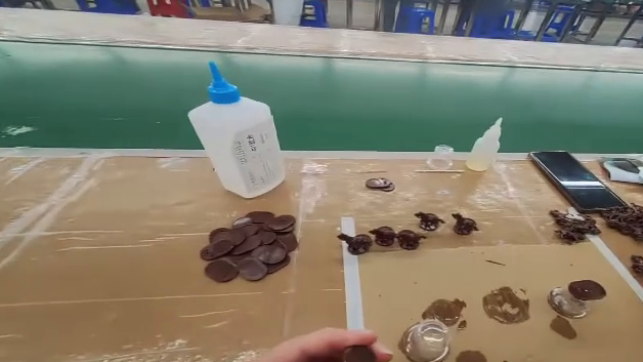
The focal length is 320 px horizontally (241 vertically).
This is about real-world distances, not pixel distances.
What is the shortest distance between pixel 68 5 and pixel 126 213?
4913mm

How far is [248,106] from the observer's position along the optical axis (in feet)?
1.187

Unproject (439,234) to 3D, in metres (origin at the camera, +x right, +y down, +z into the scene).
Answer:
(0.143, 0.087, 0.373)

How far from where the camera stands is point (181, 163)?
20.88 inches

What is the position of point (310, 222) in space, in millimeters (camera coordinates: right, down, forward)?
(-10, 66, 406)

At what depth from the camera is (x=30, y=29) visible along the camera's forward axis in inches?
43.12

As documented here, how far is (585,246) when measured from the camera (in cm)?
33.1

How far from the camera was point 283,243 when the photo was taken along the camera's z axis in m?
0.374

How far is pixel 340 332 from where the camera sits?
18.9 cm

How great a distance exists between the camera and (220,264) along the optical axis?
36.3cm

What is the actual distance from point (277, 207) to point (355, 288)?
170 millimetres

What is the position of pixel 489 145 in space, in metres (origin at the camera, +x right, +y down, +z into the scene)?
(0.242, -0.069, 0.428)

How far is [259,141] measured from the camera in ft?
1.262

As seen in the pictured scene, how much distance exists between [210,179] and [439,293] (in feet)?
1.188

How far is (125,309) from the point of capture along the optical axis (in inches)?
13.29

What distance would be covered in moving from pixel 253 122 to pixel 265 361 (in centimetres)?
27.6
